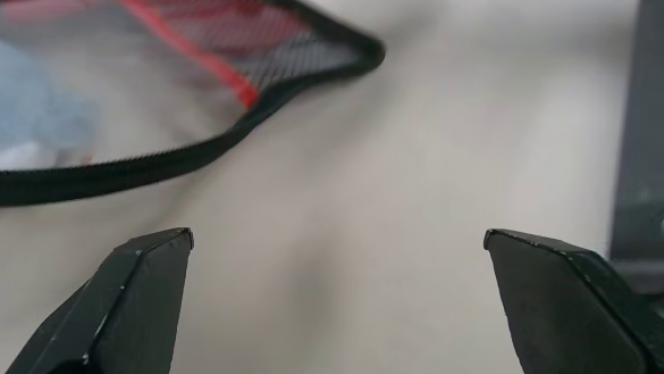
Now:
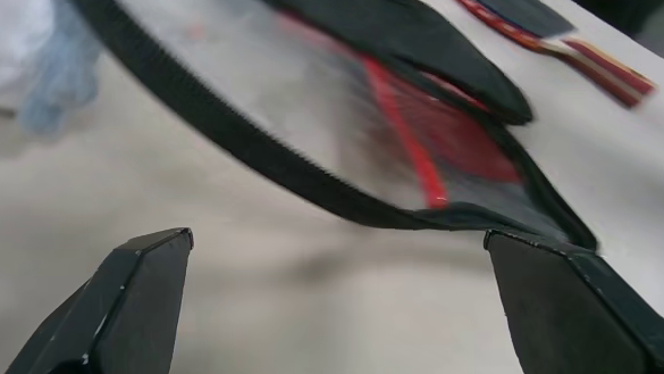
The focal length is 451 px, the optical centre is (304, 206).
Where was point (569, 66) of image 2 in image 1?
out of view
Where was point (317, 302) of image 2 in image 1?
[297, 149]
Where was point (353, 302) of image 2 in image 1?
[323, 142]
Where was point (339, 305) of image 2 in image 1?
[313, 146]
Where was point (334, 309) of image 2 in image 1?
[310, 150]
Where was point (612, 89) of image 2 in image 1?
out of view
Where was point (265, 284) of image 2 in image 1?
[257, 149]
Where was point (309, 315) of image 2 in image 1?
[294, 158]
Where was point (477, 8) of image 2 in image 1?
out of view
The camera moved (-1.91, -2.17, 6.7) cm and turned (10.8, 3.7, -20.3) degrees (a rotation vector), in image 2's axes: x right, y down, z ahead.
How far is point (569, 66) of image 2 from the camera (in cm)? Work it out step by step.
Same point in image 1: out of view, so can't triangulate
Depth ≈ 44.1 cm
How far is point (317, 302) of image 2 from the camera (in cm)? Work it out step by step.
Same point in image 1: (297, 149)
Lens distortion: small
Without the rotation = (297, 149) rotated by (-10.8, -3.7, 20.3) degrees = (274, 229)
Parallax in y = 229 - 302 = -73 px
Pixels from centre = 229 - 206 = 23 px
Depth = (focal length * move down - pixels from centre * move ahead) / parallax = (451 * (-2.17) - 23 * 6.7) / (-73) = (-978.67 - 154.1) / (-73) = -1132.77 / (-73) = 15.5 cm
